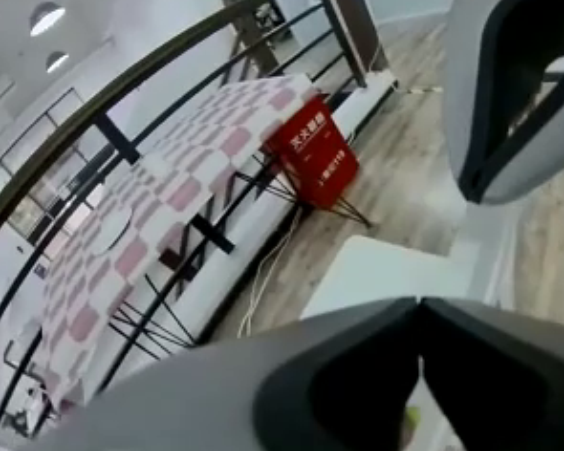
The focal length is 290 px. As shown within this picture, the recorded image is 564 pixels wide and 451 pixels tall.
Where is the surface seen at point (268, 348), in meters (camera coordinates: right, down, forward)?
(-0.005, 0.030, 0.076)

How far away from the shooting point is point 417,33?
95.22 inches

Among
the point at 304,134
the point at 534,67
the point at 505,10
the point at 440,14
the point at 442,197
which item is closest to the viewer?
the point at 505,10

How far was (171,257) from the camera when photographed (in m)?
3.031

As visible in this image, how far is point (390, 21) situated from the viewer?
122.34 inches

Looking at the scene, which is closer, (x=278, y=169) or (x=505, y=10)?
(x=505, y=10)

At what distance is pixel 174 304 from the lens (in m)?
1.635

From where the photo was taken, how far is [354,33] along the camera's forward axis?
172.8cm

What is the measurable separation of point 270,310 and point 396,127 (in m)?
1.232

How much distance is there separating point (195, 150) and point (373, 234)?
2.591ft

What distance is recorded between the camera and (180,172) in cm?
79.0

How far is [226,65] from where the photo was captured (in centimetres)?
133.7

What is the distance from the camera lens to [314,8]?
1483mm

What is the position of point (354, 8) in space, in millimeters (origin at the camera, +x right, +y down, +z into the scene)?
(382, -1485, 1610)

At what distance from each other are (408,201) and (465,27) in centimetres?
123.5

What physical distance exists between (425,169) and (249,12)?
118.0cm

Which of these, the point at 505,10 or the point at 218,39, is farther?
the point at 218,39

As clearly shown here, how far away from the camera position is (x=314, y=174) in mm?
1371

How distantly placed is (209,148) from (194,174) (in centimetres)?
10.4

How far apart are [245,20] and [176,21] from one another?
1.502m

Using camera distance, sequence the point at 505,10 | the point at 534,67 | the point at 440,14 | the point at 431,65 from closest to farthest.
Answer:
1. the point at 505,10
2. the point at 534,67
3. the point at 431,65
4. the point at 440,14

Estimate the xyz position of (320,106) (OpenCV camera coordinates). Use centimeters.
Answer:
(15.0, -54.8, 128.0)

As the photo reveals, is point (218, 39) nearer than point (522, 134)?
No
